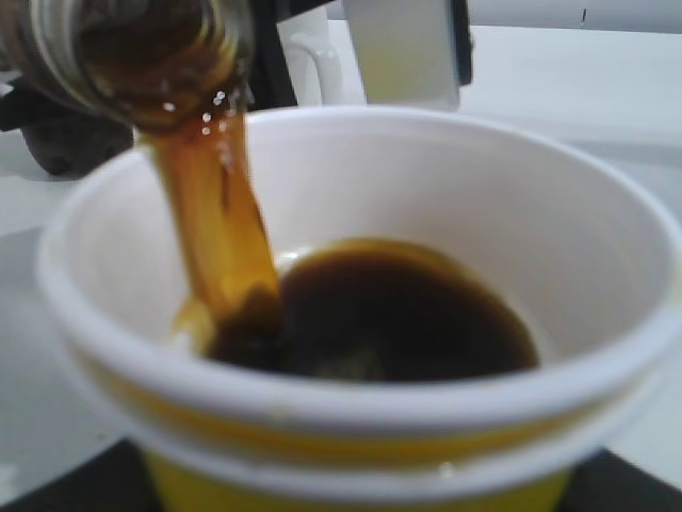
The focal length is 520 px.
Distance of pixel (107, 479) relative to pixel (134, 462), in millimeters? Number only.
6

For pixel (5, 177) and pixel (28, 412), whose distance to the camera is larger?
pixel (5, 177)

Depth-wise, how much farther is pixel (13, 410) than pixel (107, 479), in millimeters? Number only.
109

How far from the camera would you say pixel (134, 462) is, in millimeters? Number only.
74

